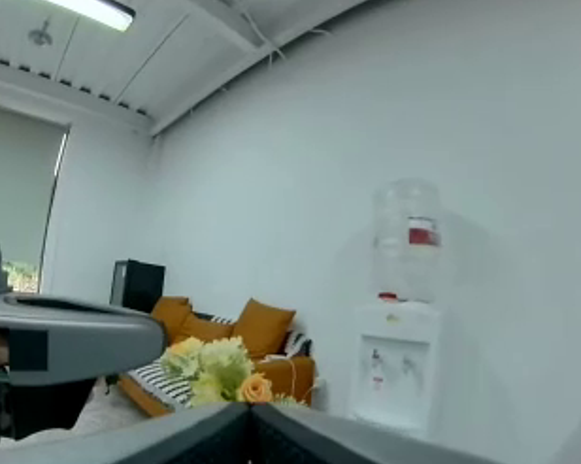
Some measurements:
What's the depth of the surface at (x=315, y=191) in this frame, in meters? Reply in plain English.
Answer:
Looking through the camera, the surface at (x=315, y=191) is about 1.71 m away.
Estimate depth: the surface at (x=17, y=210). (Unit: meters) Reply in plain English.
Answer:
From where the picture was taken, the surface at (x=17, y=210) is about 2.23 m away.
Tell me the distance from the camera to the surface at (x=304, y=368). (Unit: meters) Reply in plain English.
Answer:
The camera depth at the surface at (x=304, y=368) is 1.37 m.
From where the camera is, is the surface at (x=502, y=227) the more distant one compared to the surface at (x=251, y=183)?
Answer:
No
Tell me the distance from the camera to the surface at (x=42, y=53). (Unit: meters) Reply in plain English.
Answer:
Looking through the camera, the surface at (x=42, y=53) is about 1.96 m away.
